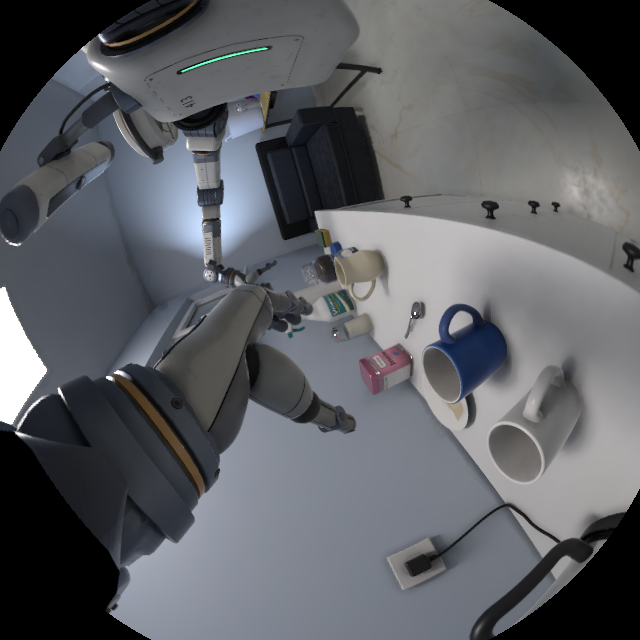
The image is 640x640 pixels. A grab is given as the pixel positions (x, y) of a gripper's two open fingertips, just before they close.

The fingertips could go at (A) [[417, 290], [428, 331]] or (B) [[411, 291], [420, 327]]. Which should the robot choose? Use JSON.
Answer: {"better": "B", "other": "slips"}

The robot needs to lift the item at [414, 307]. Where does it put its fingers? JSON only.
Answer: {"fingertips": [[411, 298], [421, 322]]}

